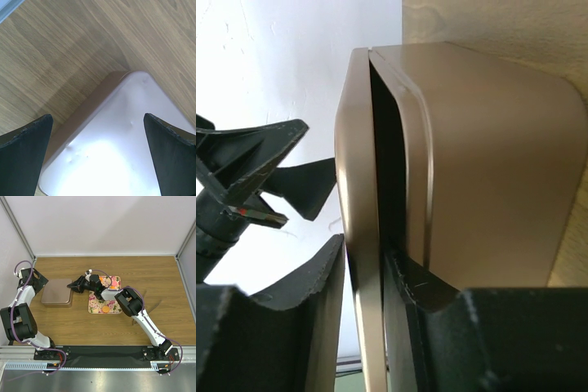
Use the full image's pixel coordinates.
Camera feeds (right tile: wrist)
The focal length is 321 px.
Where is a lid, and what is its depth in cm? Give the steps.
Position in the image: (358, 164)
Edge pixels: (342, 221), (378, 219)
Apparent span = √((378 − 342)² + (221 − 219)²) = 36 px
Real span ≈ 1.2 cm
Distance = focal length × real span ÷ apparent span = 321 × 1.2 ÷ 36 = 10.7 cm
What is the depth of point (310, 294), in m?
0.072
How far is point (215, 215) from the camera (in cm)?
30.6
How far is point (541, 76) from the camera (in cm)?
12.5
